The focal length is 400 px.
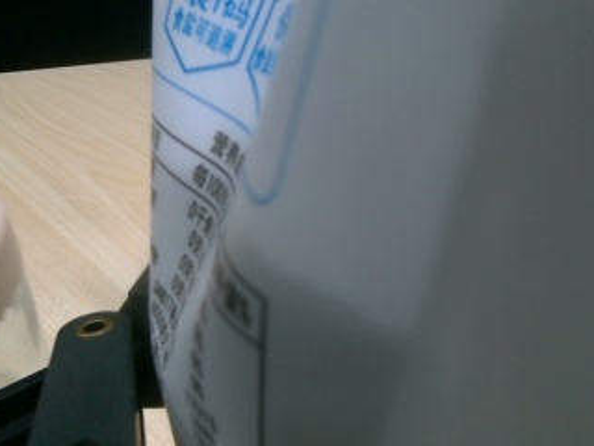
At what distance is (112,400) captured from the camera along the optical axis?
6.2 centimetres

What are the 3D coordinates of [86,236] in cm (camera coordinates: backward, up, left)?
(-23.9, -0.8, 12.8)

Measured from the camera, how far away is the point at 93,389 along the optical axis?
64mm

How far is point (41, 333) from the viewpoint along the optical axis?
177 mm

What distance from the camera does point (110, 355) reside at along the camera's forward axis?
0.236 feet

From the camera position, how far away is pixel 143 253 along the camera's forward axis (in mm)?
236

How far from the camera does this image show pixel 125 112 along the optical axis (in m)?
0.415

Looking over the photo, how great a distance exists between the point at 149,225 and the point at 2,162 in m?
0.140

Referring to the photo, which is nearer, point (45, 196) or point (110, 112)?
point (45, 196)

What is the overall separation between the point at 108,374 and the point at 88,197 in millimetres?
240

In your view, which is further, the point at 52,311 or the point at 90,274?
the point at 90,274

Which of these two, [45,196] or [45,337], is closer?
[45,337]

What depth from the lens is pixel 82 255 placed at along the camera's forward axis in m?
0.225

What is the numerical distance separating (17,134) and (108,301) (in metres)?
0.229

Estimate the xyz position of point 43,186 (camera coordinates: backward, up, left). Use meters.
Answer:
(-0.277, 0.026, 0.179)

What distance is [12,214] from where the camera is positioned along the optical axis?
0.802 feet

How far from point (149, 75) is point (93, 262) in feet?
1.284
